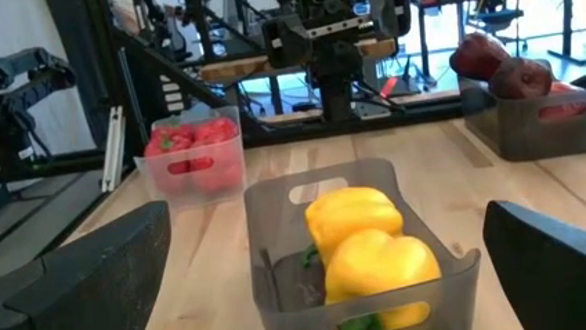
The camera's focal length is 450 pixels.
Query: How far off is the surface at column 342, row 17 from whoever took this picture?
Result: Around 571 millimeters
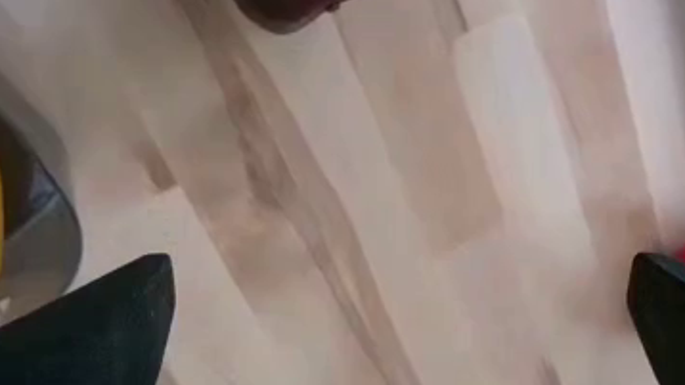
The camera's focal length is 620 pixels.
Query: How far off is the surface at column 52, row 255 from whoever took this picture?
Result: Around 178 millimeters
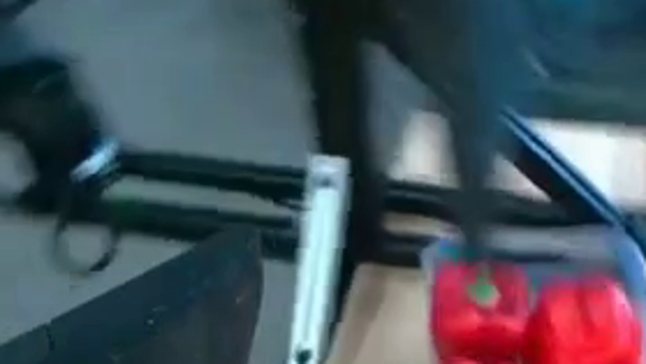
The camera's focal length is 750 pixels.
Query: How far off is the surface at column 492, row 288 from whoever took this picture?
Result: Around 469 millimeters
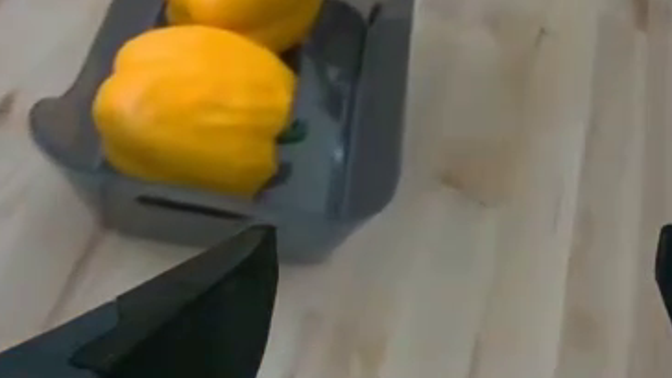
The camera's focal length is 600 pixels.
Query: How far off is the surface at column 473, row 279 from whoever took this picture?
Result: Around 322 millimeters
